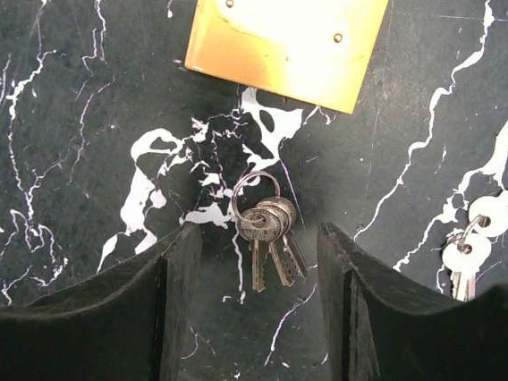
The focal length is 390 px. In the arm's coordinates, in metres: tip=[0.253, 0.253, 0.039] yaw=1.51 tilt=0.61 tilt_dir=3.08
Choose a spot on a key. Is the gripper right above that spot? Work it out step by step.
Key: pixel (264, 230)
Spot straight below the gripper: (258, 211)
Offset right in the picture ~ 0.003 m
Offset up in the picture ~ -0.009 m
Picture right, in the arm's axes = (cos(yaw), sin(yaw)) = (cos(1.51), sin(1.51)) = (0.061, 0.998)
Picture up, in the arm's axes = (-sin(yaw), cos(yaw)) = (-0.998, 0.061)
Move = offset right * picture right + offset up * picture up = 0.003 * (0.061, 0.998) + (-0.009) * (-0.998, 0.061) = (0.009, 0.002) m
New position = tip + move = (0.253, 0.253) + (0.009, 0.002) = (0.262, 0.255) m
Distance to move = sqrt(0.009**2 + 0.002**2) = 0.009 m
Lined up (within 0.02 m)? 0.009 < 0.02, so yes
